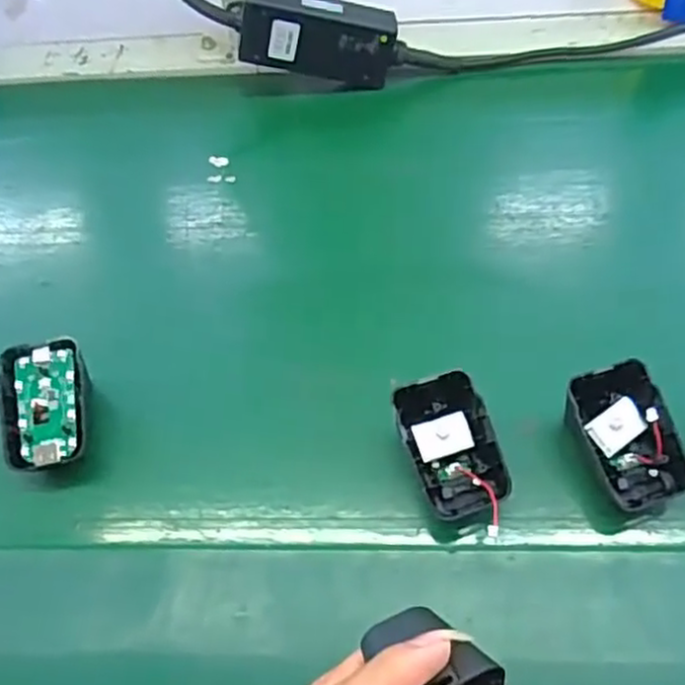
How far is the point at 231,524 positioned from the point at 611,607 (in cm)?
18.8

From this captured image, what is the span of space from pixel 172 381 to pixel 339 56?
27.4 centimetres

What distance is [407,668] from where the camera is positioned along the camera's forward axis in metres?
0.219

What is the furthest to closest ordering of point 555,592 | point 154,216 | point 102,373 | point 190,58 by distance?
point 190,58
point 154,216
point 102,373
point 555,592

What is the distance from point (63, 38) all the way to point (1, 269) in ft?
0.966

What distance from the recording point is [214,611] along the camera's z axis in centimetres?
32.8

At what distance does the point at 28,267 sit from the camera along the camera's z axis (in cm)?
48.8

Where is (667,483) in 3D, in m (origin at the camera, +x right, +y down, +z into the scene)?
(0.160, 0.069, 0.347)

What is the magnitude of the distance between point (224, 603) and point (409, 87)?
0.418 meters

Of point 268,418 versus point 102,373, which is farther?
point 268,418

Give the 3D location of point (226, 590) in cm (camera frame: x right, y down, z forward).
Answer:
(-5.4, 11.6, 33.2)

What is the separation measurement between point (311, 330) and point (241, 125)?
0.182m

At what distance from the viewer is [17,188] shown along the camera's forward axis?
1.776ft

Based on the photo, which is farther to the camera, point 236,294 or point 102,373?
point 236,294

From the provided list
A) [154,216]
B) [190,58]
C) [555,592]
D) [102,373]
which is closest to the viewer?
[555,592]

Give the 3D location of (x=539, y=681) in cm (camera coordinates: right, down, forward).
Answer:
(8.6, 14.8, 30.8)

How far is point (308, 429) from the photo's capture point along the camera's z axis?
0.563 m

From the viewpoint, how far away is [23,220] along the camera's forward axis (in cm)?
51.4

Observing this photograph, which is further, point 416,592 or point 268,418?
point 268,418

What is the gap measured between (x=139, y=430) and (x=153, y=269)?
0.118 meters

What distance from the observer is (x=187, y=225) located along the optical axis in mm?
544

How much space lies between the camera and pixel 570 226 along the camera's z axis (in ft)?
1.533

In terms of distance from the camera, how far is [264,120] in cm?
58.6
